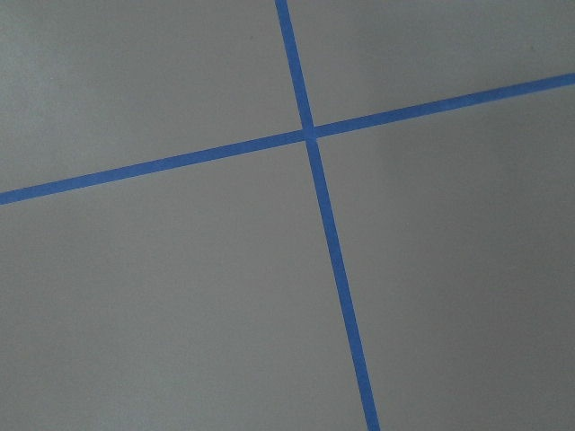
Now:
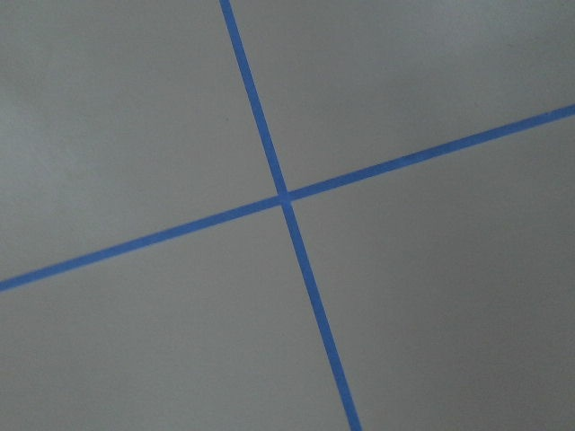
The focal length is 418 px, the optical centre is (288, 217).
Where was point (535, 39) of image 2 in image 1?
out of view
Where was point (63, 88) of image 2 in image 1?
out of view
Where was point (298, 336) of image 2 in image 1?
[312, 286]
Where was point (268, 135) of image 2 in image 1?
[296, 59]
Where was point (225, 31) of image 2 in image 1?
out of view
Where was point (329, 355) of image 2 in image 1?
[344, 309]
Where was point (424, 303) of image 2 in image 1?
[452, 263]
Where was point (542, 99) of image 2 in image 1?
out of view
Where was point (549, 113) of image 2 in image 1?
out of view
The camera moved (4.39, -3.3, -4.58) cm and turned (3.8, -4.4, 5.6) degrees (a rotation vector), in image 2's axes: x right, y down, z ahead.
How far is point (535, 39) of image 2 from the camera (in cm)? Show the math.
Match in image 1: out of view, so can't triangulate
Depth ≈ 40.9 cm
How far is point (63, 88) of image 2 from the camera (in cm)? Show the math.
Match in image 1: out of view, so can't triangulate
Depth ≈ 45.2 cm
